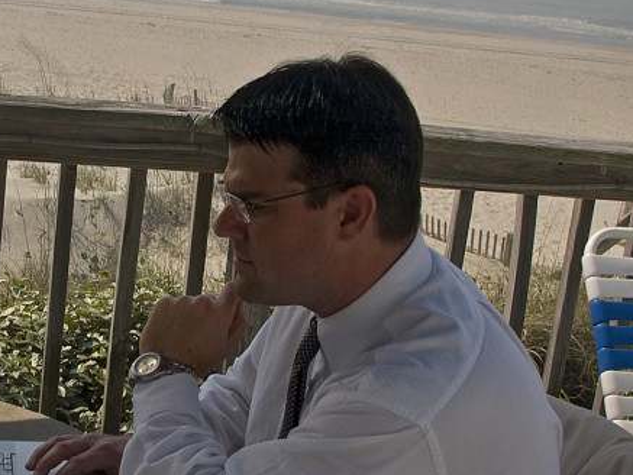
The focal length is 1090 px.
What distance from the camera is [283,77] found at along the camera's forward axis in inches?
61.9

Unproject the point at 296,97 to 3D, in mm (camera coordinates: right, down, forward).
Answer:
(-28, -196, 1535)

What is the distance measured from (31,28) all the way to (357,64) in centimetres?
2780

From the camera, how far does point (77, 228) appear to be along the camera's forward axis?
10.7 m

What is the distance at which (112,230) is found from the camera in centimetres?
1120

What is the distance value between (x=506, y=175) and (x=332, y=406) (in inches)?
57.7

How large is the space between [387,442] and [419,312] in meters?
0.25

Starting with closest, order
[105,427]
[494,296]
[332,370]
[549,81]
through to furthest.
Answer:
[332,370]
[105,427]
[494,296]
[549,81]

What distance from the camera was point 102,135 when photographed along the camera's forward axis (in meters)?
2.64

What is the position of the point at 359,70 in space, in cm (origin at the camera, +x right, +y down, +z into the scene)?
(6, -24, 160)

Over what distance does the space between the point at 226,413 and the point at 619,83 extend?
101 feet

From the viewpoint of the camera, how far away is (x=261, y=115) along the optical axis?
154 cm

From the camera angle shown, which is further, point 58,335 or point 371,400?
point 58,335

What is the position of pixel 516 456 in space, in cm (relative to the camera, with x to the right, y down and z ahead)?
(26, 29, 142)

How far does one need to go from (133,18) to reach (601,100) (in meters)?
13.6

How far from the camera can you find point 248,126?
156 centimetres

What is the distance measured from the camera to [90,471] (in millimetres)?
1741

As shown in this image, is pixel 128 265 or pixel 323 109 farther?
pixel 128 265

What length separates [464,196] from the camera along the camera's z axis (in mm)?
2939

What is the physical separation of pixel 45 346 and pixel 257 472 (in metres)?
1.68

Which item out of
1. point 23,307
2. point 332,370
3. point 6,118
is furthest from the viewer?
point 23,307

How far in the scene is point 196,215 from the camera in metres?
2.93

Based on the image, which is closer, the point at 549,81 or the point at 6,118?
the point at 6,118
